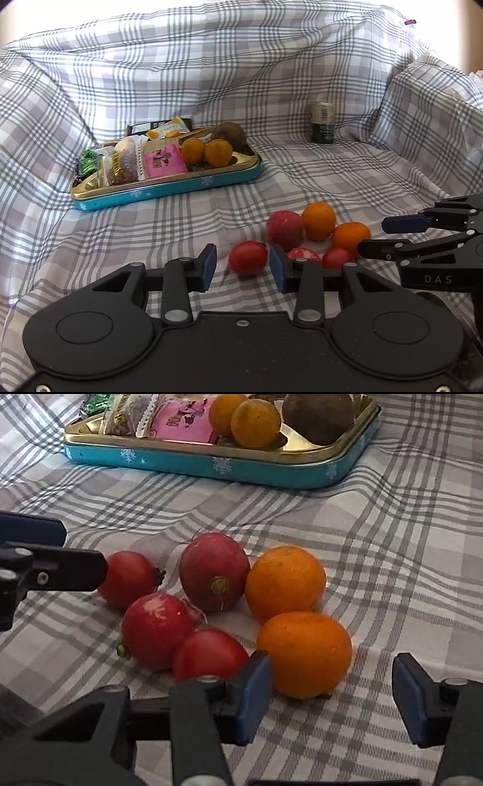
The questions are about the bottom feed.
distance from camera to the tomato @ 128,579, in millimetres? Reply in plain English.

The tomato @ 128,579 lies at roughly 232 millimetres from the camera.

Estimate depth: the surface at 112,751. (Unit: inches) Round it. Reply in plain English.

Looking through the camera, the surface at 112,751 is about 3 inches away.

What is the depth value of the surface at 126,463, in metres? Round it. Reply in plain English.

Measured from the camera, the surface at 126,463 is 0.38 metres away.

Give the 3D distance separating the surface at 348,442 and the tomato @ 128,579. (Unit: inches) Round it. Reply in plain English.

The 3D distance between the surface at 348,442 and the tomato @ 128,579 comes to 8 inches.

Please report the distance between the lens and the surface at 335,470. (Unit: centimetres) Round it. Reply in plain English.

The depth of the surface at 335,470 is 32 centimetres.

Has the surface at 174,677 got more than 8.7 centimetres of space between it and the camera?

Yes.

